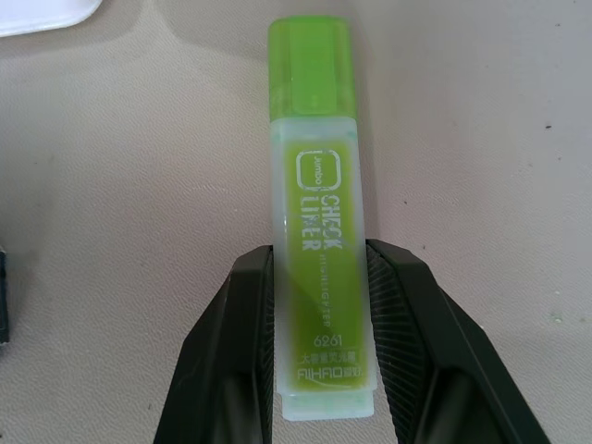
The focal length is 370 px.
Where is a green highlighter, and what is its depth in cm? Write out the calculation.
Location: (315, 231)
Edges: (273, 219), (363, 216)
Size in the image = √((363 - 273)² + (219 - 216)²) = 90 px
Real size ≈ 2.2 cm
Depth = focal length × real size / size in the image = 370 × 2.2 / 90 = 9.0 cm
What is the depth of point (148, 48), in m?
0.116
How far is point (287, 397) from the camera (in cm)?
8.7
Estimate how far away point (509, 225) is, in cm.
11.1
